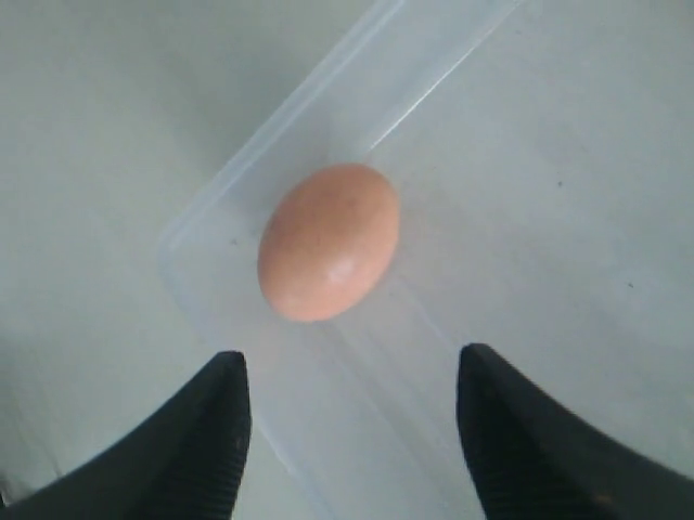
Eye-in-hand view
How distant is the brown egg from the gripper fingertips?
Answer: 0.056 m.
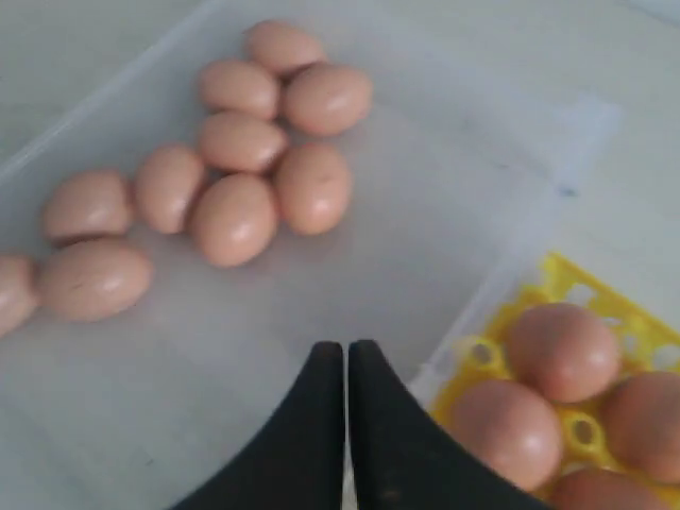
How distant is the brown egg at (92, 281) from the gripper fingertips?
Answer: 0.196 m.
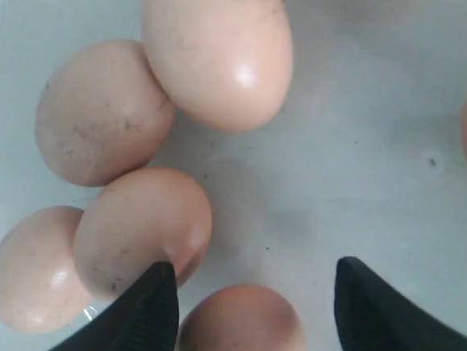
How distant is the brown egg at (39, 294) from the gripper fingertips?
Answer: 0.084 m.
